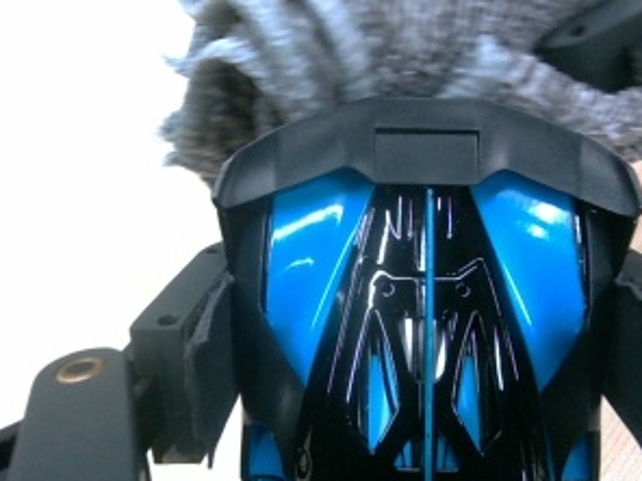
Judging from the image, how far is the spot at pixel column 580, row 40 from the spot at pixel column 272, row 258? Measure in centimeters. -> About 7.4 cm.
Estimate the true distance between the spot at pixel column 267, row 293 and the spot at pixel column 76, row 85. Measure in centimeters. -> About 20.1 cm.
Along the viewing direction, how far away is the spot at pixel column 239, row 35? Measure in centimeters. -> About 8.5 cm.
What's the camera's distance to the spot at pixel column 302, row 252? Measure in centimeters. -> About 7.4 cm.
